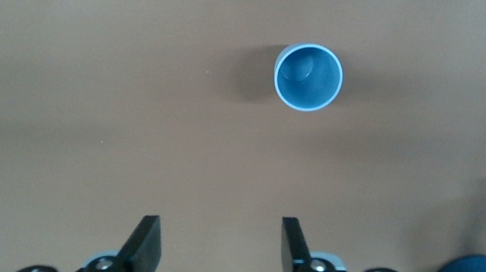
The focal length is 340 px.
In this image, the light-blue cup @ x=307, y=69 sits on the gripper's right.
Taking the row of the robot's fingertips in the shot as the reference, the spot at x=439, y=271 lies below it.
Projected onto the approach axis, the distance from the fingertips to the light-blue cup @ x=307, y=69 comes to 33.6 cm.
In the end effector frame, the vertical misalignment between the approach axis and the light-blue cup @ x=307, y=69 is 8.3 cm up.
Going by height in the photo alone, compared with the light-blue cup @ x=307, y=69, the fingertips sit lower.
